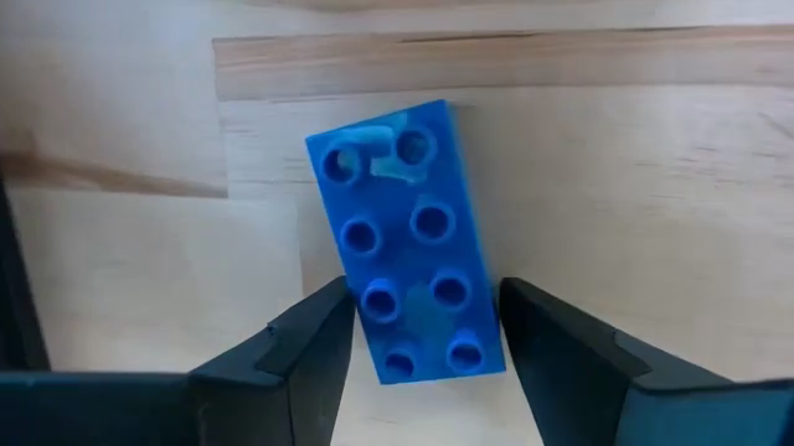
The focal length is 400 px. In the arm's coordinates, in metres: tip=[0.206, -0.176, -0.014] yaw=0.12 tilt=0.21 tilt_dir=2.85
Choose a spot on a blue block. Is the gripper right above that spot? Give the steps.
Blue block: at (387, 165)
Where the gripper would land: (437, 296)
Gap right in the picture ≈ -0.008 m
Gap up in the picture ≈ 0.038 m
Picture right, in the arm's axes = (cos(yaw), sin(yaw)) = (cos(0.12), sin(0.12)) = (0.993, 0.120)
Picture up, in the arm's axes = (-sin(yaw), cos(yaw)) = (-0.120, 0.993)
Move = gap right × picture right + gap up × picture up = -0.008 × (0.993, 0.120) + 0.038 × (-0.120, 0.993) = (-0.013, 0.037) m
Target = tip + move = (0.206, -0.176) + (-0.013, 0.037) = (0.193, -0.139) m
Distance to move = √((-0.013)² + 0.037²) = 0.039 m
Lined up (within 0.02 m)? 0.039 ≥ 0.02, so no
